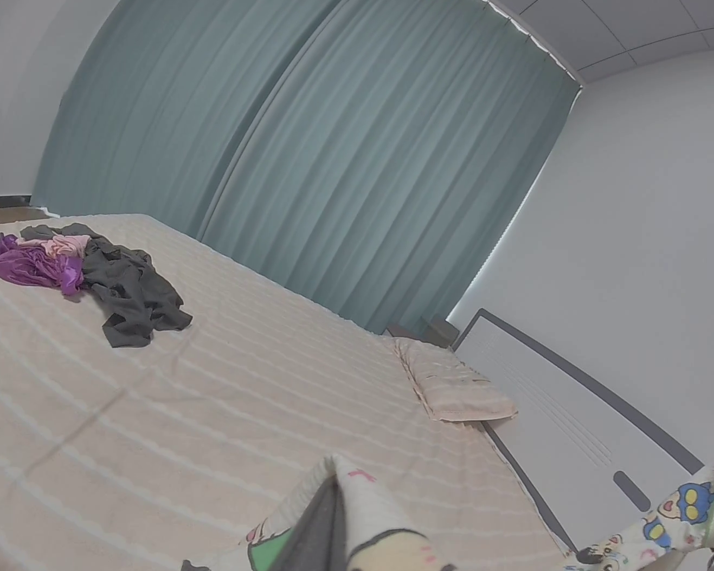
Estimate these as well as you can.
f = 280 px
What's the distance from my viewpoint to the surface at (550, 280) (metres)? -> approximately 1.260 metres
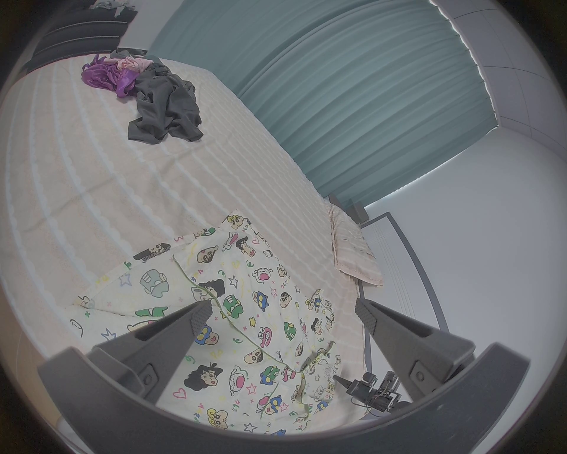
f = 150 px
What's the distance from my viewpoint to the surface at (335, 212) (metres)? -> approximately 1.199 metres
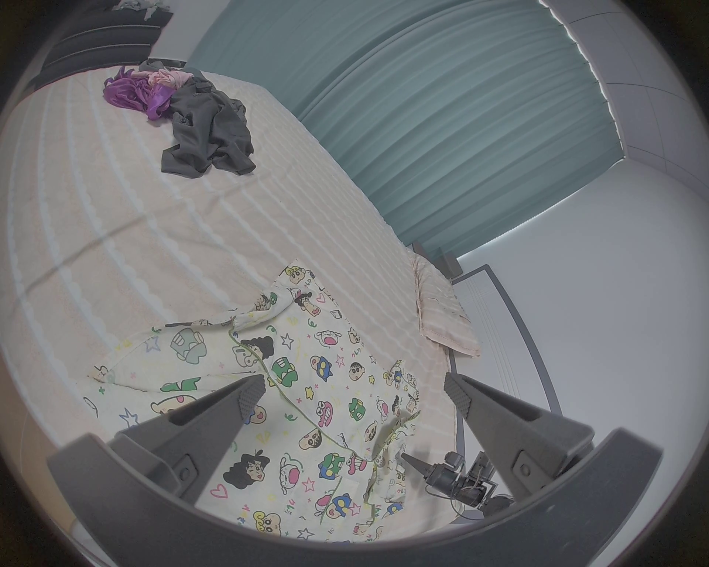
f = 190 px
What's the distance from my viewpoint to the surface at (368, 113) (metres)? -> approximately 1.081 metres
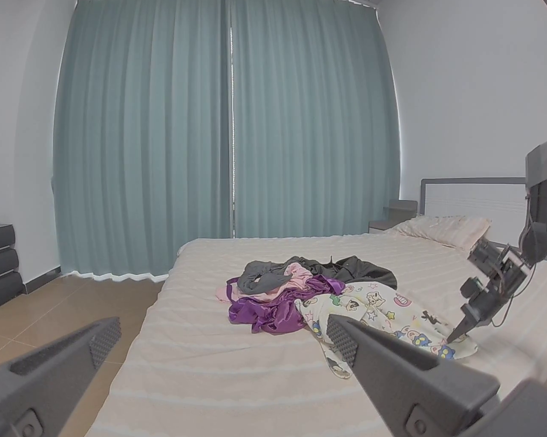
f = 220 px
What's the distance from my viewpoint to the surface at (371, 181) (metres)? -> approximately 2.106 metres
